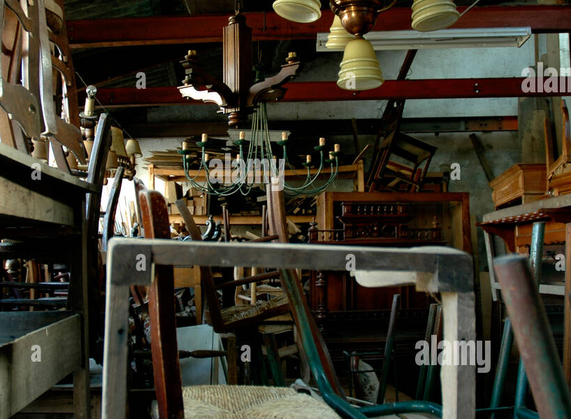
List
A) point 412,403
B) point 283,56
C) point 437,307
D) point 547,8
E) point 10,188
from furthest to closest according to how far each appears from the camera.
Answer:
point 283,56 > point 547,8 > point 437,307 > point 412,403 > point 10,188

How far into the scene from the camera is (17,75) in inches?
92.6

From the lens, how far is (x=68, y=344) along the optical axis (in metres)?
1.78

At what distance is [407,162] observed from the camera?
913 cm

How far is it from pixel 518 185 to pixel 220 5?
14.2 ft

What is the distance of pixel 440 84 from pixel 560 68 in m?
3.37

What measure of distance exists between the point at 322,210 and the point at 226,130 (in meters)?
3.12

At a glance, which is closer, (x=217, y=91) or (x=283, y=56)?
(x=217, y=91)

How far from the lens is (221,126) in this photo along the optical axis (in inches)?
383

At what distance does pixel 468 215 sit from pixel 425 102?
3266mm

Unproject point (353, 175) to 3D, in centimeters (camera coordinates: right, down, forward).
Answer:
(118, -61, 904)

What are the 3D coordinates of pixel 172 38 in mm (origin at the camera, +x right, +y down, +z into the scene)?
(-1116, -1675, 4877)

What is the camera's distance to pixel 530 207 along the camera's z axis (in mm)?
5086

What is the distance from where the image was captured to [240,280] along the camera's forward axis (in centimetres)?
294

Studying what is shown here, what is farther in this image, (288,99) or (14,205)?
(288,99)

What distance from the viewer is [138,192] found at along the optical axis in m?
1.39

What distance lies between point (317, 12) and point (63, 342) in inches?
104

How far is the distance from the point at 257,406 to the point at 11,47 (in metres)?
2.03

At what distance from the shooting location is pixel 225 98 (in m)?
3.58

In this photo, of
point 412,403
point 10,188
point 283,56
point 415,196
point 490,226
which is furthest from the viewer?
point 283,56

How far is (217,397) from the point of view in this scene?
54.5 inches

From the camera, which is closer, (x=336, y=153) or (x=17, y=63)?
(x=17, y=63)

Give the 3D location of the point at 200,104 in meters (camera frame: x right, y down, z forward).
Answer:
(-1.73, -2.13, 10.16)
